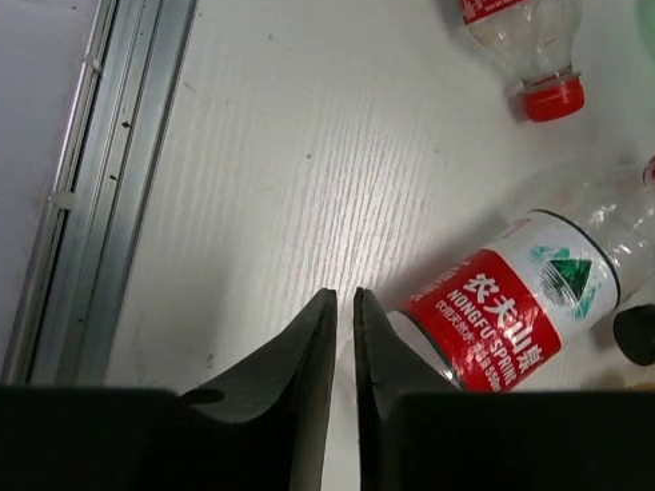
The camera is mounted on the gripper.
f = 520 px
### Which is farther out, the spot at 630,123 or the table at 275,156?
The spot at 630,123

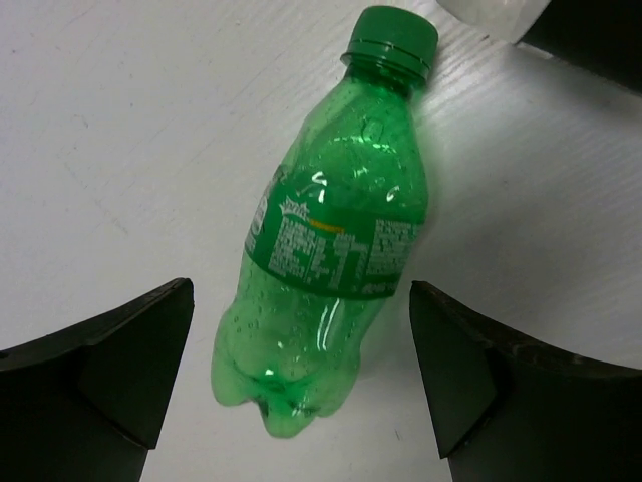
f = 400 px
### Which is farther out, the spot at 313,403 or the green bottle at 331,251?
The spot at 313,403

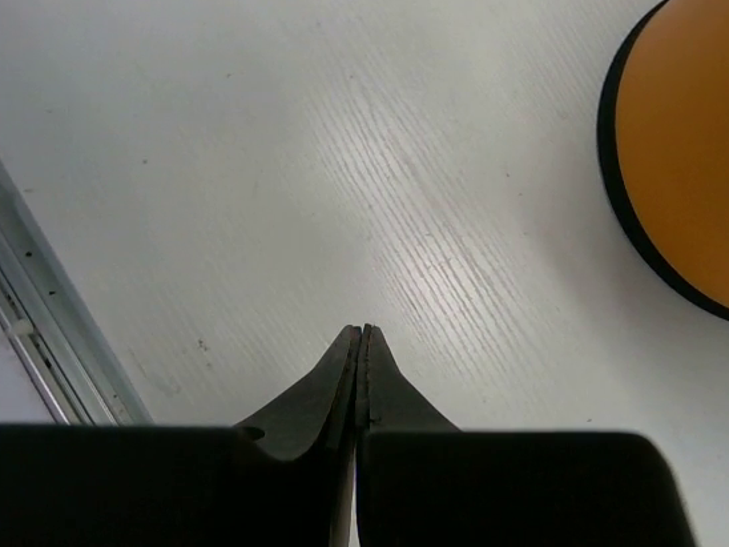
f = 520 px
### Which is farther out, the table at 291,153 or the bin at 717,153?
The table

